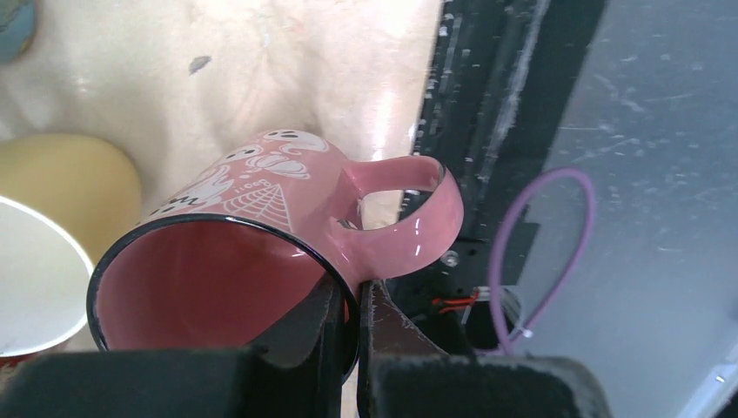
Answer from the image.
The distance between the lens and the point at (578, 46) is 254 millimetres.
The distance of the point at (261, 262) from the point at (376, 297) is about 107 millimetres.
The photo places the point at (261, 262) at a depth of 195 millimetres.
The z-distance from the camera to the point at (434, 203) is 121 millimetres.
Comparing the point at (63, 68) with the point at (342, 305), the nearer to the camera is the point at (342, 305).
